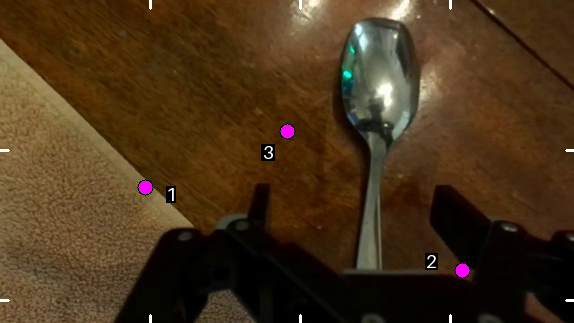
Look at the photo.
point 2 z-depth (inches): 7.1
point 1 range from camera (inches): 6.9
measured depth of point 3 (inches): 6.8
